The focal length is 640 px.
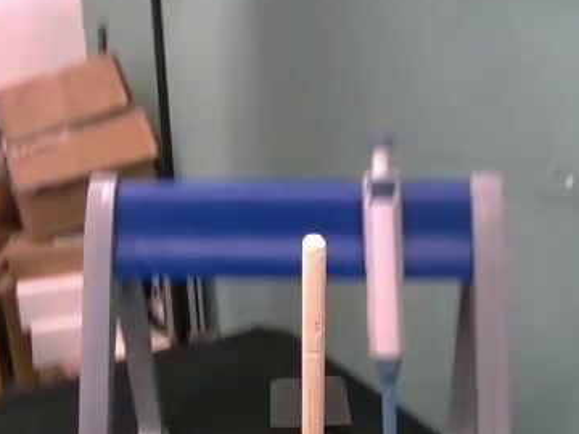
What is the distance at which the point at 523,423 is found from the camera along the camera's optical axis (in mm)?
898

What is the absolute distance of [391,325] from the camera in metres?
0.421

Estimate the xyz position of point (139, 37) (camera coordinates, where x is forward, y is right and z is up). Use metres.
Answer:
(1.941, -0.473, 0.564)

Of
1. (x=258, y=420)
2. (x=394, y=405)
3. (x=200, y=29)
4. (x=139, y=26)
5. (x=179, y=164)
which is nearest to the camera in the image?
(x=394, y=405)

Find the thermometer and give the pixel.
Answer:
(312, 335)

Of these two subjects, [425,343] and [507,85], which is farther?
[425,343]

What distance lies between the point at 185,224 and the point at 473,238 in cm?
20.3

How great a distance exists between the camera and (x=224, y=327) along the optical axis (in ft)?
5.740

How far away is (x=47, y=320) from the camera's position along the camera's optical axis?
5.358 feet

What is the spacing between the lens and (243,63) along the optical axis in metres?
1.381

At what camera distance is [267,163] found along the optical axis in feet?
4.492

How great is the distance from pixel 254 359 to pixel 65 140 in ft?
3.654

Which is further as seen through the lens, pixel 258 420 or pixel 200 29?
pixel 200 29

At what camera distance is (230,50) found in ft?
4.641

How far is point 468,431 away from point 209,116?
3.801ft

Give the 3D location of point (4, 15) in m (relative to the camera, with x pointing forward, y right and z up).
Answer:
(2.327, -1.092, 0.771)

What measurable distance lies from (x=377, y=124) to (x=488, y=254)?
2.056 feet

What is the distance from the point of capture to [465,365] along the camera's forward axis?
1.757ft
